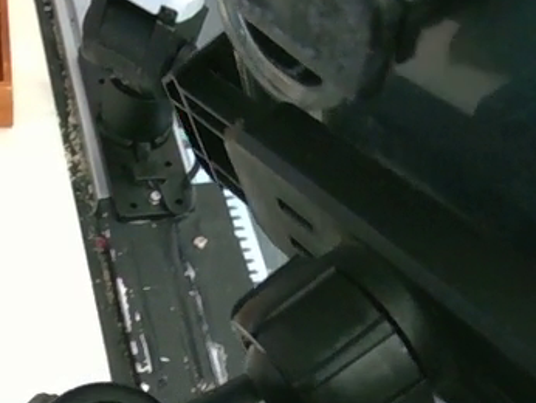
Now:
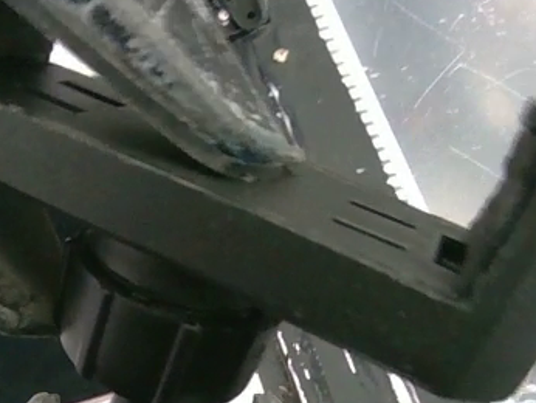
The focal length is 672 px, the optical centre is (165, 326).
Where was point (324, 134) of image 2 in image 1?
[230, 318]
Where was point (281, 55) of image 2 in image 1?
[199, 241]
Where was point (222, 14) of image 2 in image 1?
[154, 195]
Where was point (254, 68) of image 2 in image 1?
[175, 248]
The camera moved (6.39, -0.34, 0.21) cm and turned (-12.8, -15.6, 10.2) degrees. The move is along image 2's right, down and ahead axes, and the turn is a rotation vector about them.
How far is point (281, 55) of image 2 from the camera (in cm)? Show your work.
Match in image 1: (199, 241)
Lens distortion: small
With the camera's turn undone = (199, 241) rotated by (12.8, 15.6, -10.2) degrees = (365, 50)
Parallax in x = 365 - 281 = 84 px
Pixels from centre = 365 - 165 = 200 px
Depth = (focal length × move right - pixels from centre × move ahead) / parallax = (672 × 6.39 - 200 × 0.21) / 84 = (4294.08 - 42) / 84 = 4252.08 / 84 = 50.6 cm
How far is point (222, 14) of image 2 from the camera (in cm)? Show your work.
Match in image 1: (154, 195)
Lens distortion: small
With the camera's turn undone = (154, 195) rotated by (12.8, 15.6, -10.2) degrees = (306, 10)
Parallax in x = 306 - 222 = 84 px
Pixels from centre = 306 - 165 = 141 px
Depth = (focal length × move right - pixels from centre × move ahead) / parallax = (672 × 6.39 - 141 × 0.21) / 84 = (4294.08 - 29.61) / 84 = 4264.47 / 84 = 50.8 cm
